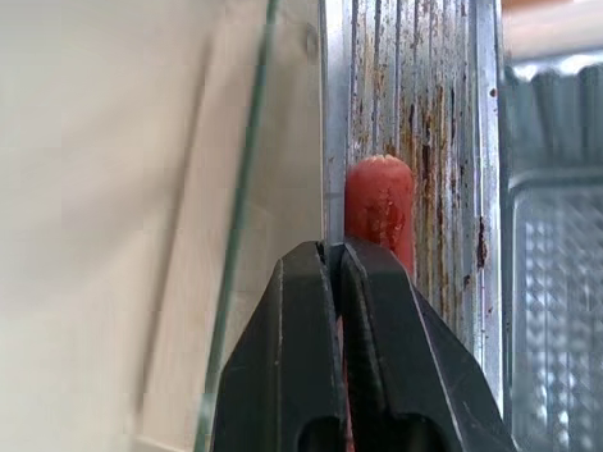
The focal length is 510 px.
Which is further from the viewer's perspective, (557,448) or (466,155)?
(557,448)

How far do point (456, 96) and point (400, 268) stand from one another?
0.115 metres

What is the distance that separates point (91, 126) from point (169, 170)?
0.033 m

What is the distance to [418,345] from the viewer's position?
6.6 cm

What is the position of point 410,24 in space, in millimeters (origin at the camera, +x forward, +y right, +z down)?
(151, 33, -61)

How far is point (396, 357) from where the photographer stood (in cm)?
6.4

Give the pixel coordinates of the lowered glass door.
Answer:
[241,190]

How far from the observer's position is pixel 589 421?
33.6cm

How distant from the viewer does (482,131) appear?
0.611 feet

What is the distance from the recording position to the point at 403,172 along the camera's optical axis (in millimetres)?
110

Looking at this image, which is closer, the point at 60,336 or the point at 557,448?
the point at 60,336

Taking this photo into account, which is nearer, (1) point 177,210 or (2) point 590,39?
(1) point 177,210

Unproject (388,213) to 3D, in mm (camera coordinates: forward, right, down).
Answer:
(105, 18, -3)

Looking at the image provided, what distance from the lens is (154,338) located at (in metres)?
0.169

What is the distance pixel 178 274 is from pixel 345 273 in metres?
0.108

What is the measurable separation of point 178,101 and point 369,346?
0.471 feet

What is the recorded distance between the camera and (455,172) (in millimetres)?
172

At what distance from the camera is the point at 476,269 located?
0.604ft
